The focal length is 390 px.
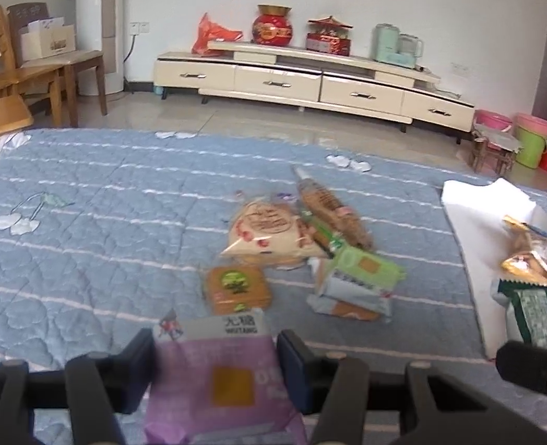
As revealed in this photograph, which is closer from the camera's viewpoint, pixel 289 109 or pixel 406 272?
pixel 406 272

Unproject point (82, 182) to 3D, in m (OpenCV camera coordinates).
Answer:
(-0.237, -0.054, 0.450)

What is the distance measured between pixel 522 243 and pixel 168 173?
0.440 metres

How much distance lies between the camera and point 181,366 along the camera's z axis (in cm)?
11.6

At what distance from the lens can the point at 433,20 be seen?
8.137ft

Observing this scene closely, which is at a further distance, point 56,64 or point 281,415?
point 56,64

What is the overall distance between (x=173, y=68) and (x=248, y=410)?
289.7 cm

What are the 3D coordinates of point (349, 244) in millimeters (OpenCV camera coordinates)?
(64, 18, 327)

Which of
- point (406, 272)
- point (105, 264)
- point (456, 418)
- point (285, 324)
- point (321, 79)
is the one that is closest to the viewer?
point (456, 418)

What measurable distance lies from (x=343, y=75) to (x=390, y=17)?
0.632 metres

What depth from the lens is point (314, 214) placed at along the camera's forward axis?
1.140ft

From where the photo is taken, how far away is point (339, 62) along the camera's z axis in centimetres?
253.1

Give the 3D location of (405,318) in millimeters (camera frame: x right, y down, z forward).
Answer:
(113, 78, 311)

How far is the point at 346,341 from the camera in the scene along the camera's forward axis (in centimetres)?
28.0

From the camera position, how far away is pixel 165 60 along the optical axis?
103.90 inches

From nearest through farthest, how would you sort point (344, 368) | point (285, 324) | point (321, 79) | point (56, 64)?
point (344, 368) < point (285, 324) < point (56, 64) < point (321, 79)

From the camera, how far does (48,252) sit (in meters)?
0.326

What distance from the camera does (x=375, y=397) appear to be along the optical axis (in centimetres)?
8.9

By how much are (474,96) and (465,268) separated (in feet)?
9.559

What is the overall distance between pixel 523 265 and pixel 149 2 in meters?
3.115

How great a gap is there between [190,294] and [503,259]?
0.354 m

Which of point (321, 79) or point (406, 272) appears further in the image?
point (321, 79)

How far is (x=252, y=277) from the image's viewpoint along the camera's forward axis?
312mm
